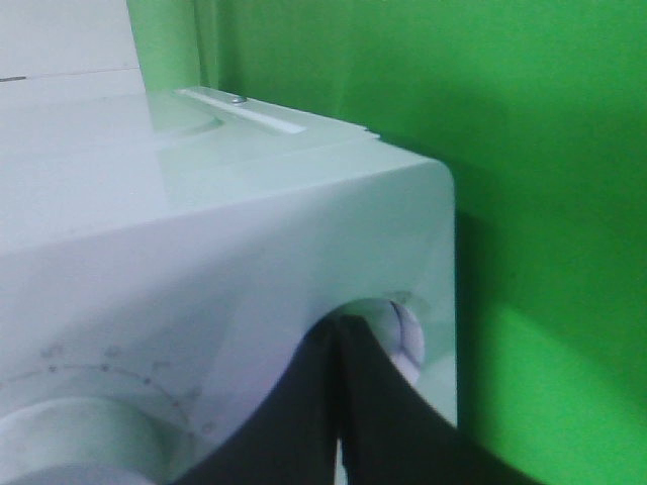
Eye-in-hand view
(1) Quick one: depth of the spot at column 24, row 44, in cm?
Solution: 64.7 centimeters
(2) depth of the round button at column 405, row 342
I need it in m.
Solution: 0.120 meters
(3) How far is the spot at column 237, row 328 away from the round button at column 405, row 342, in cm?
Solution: 4.3 centimeters
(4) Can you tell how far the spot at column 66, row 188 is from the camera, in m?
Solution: 0.109 meters
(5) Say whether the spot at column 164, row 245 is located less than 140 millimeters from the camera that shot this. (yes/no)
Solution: yes
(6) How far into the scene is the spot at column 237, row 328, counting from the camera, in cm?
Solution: 9.9 centimeters
